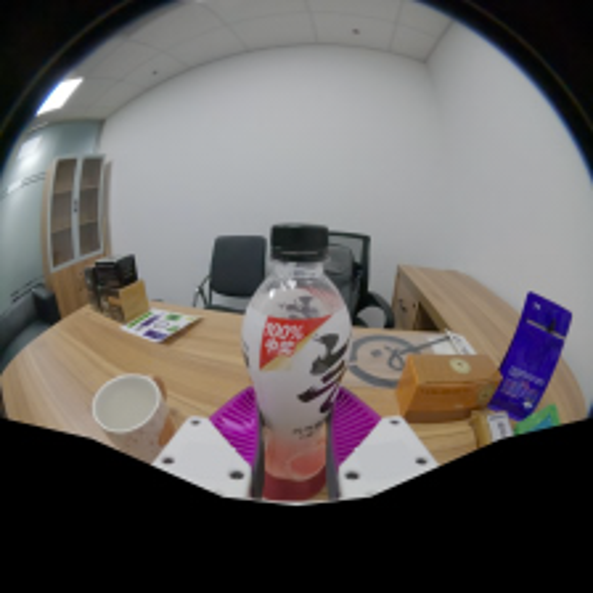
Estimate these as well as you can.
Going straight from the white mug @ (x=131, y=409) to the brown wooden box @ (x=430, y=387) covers 0.366 m.
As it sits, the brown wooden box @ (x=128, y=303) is 0.094 m tall.
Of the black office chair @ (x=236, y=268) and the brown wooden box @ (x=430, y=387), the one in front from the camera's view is the brown wooden box.
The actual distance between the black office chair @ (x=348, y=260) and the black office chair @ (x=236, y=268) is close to 0.720 m.
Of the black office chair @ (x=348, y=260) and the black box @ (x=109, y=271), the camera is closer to the black box.
